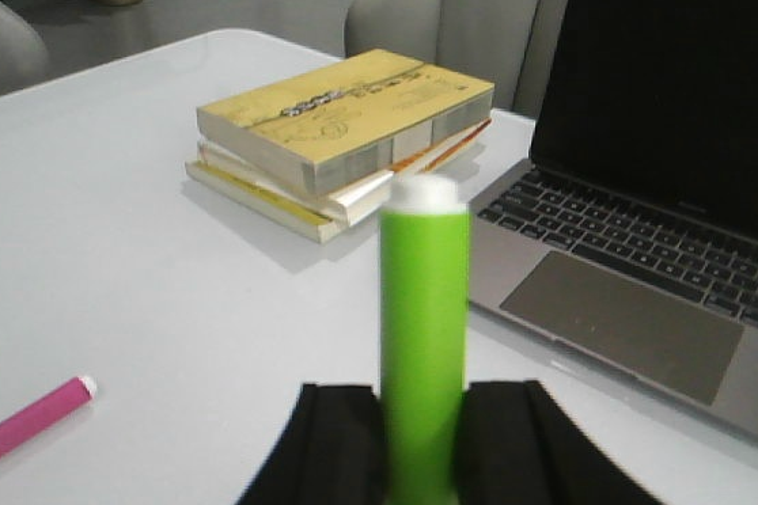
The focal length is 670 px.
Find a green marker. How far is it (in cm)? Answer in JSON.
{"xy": [424, 217], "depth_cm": 9.6}
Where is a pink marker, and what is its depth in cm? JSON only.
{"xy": [26, 424], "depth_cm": 34.1}
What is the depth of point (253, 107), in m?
0.54
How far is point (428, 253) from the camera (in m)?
0.10
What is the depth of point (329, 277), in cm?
47.2
